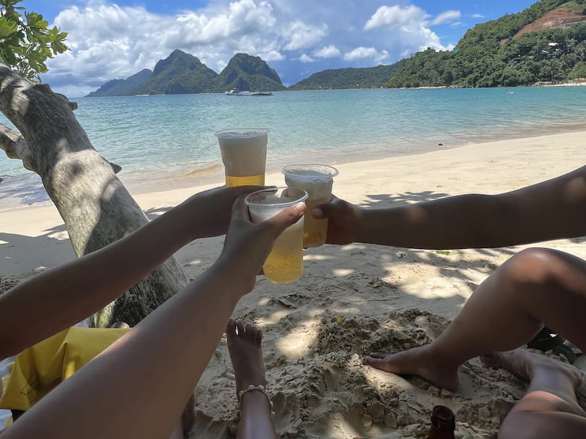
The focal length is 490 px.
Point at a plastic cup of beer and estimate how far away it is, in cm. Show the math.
Position in the image: (287, 239)
Edges: (272, 189), (289, 283)
Span in the image = sqrt((289 - 272)^2 + (283 - 189)^2) = 96 px
True span: about 13.3 cm
Depth = focal length * true span / span in the image = 490 * 13.3 / 96 = 67.9 cm
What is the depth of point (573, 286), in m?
0.630
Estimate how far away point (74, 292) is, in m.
0.584
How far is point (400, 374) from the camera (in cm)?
89.9
